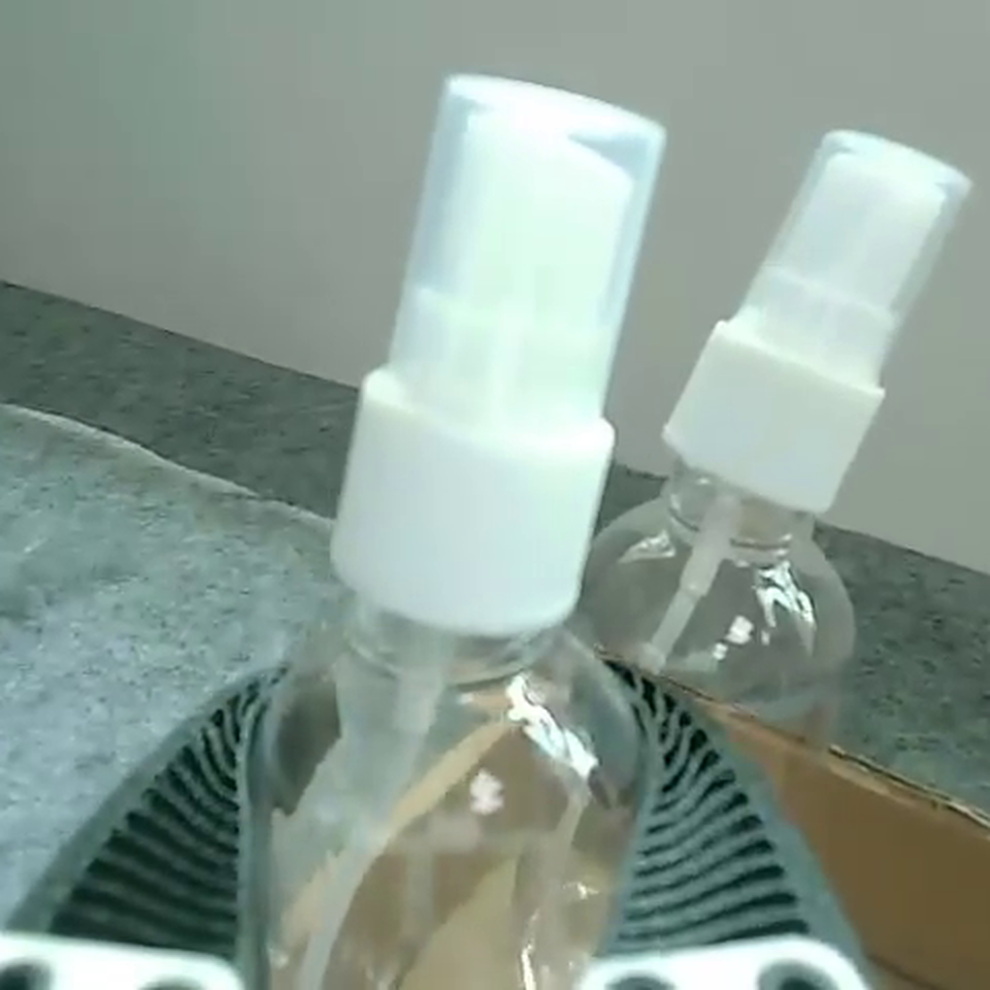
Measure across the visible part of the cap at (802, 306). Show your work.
Physical span: about 1.8 cm
Edge pixels: (754, 282), (890, 350)
Span in pixels = sqrt((890 - 754)^2 + (350 - 282)^2) = 152 px
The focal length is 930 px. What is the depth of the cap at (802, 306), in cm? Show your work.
Distance = focal length * physical span / span in pixels = 930 * 1.8 / 152 = 11.0 cm
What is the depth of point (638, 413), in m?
0.347
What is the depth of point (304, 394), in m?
0.385
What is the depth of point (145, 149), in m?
0.403
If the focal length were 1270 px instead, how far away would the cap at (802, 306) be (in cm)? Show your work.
Distance = focal length * physical span / span in pixels = 1270 * 1.8 / 152 = 15.0 cm
